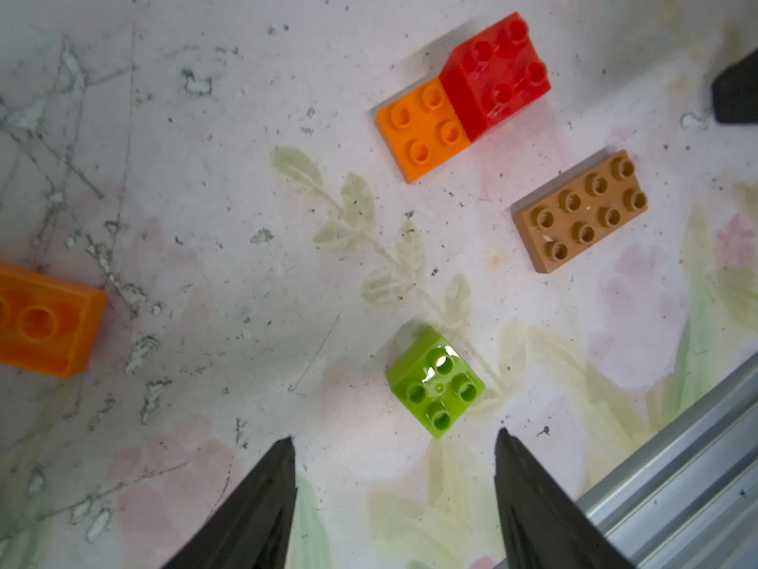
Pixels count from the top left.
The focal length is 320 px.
Input: What move in the gripper's own frame would carry the fingertips to the long orange brick located at (22,315)?
A: left 14 centimetres, then up 2 centimetres, then forward 4 centimetres
B: right 14 centimetres, then up 2 centimetres, then forward 4 centimetres
C: right 14 centimetres, then down 2 centimetres, then forward 4 centimetres
D: left 14 centimetres, then down 2 centimetres, then forward 4 centimetres
Output: A
Input: Is the gripper lined up with the green square brick located at (436,381) to within 3.9 centimetres?
A: No
B: Yes
Output: B
Input: Would the gripper still be short of the green square brick located at (436,381) after advancing 2 centimetres in the direction it points?
A: Yes
B: No
Output: A
